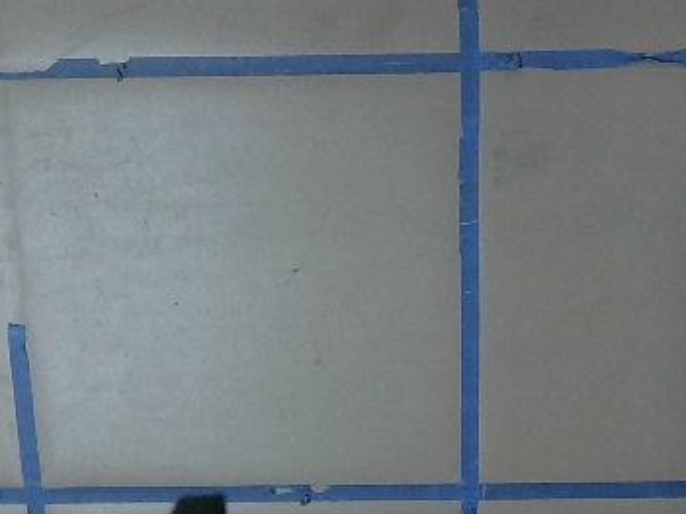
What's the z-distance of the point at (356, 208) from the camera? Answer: 484mm
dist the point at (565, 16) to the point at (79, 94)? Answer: 255mm
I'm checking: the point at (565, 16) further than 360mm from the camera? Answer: yes
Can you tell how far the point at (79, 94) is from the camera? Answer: 483mm
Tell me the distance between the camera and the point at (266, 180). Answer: 485mm
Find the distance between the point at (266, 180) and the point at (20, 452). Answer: 212mm
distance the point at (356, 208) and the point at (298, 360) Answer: 92mm
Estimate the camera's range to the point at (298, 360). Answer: 510mm
